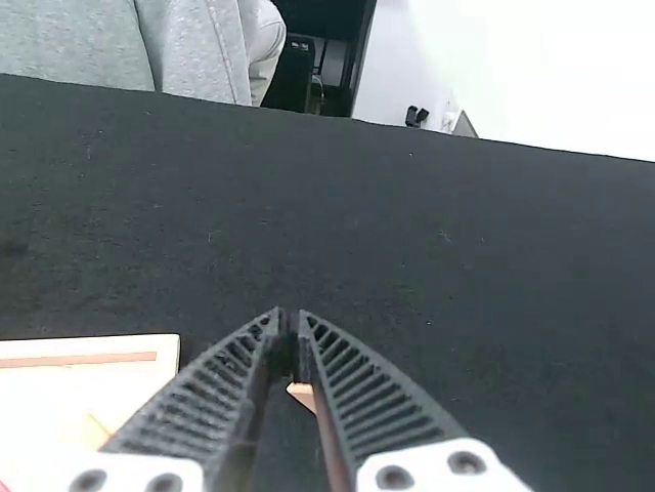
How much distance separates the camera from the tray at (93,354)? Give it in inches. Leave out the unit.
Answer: 8.8
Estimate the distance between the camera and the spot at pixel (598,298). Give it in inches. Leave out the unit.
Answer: 11.7
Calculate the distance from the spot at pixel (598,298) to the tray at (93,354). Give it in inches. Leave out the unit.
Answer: 11.6
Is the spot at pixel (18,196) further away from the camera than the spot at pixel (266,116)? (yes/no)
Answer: no
